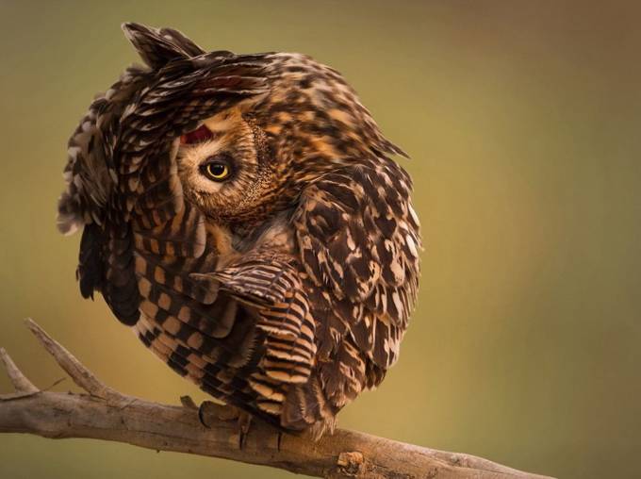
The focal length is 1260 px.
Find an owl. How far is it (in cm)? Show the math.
Position in the image: (244, 224)
Edge pixels: (125, 24), (363, 388)
Apparent size = √((363 − 125)² + (388 − 24)²) = 435 px
Physical size ≈ 27.0 cm
Distance from the camera = focal length × physical size / apparent size = 1260 × 27.0 / 435 = 78.2 cm
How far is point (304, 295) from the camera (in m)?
0.747
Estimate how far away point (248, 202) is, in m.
0.785
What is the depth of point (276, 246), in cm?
76.6
